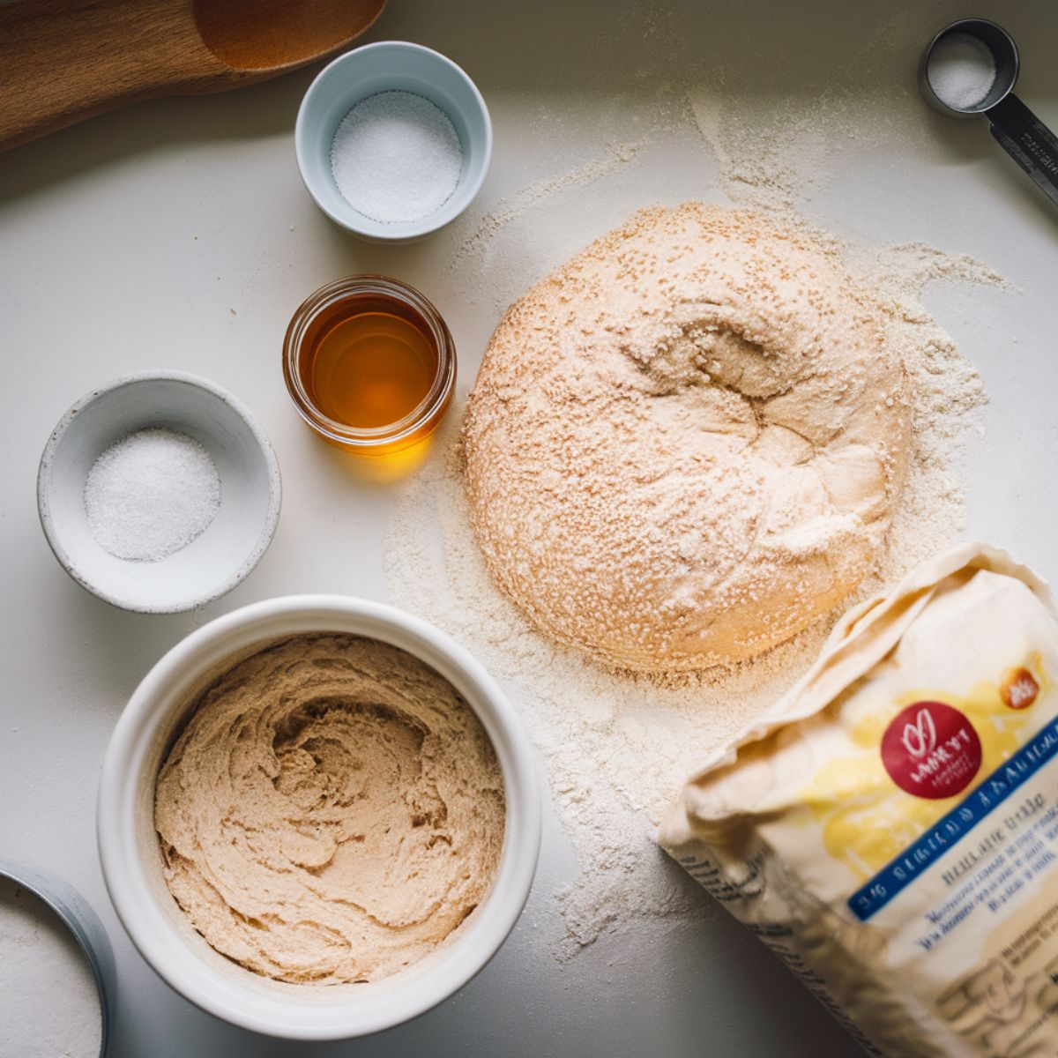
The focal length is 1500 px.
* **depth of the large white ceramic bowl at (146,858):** 21.2 inches.
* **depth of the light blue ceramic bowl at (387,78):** 24.5 inches.
